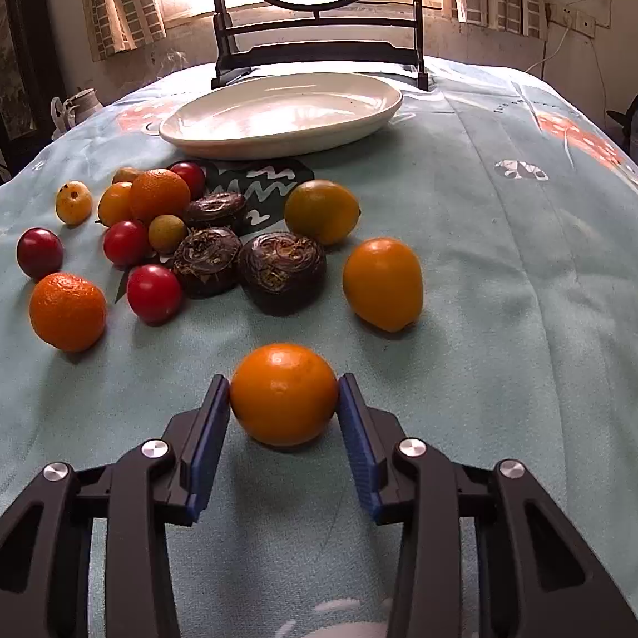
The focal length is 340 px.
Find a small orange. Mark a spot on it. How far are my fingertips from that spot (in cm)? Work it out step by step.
Where the fingertips would meet: at (287, 391), depth ≈ 12.9 cm
Small orange: at (285, 394), depth ≈ 10.6 cm
Forward = object depth - fingertip depth = 10.6 - 12.9 = -2.3 cm
Right of the fingertips ≈ -0.1 cm
Down from the fingertips ≈ -0.6 cm
Total distance = √(forward² + right² + down²) = √((-2.3)² + (-0.1)² + (-0.6)²) = 2.4 cm
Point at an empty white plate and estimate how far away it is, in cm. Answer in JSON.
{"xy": [283, 113], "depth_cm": 35.2}
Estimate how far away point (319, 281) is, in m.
0.167
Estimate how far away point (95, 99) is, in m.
0.882
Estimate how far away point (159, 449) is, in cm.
7.5
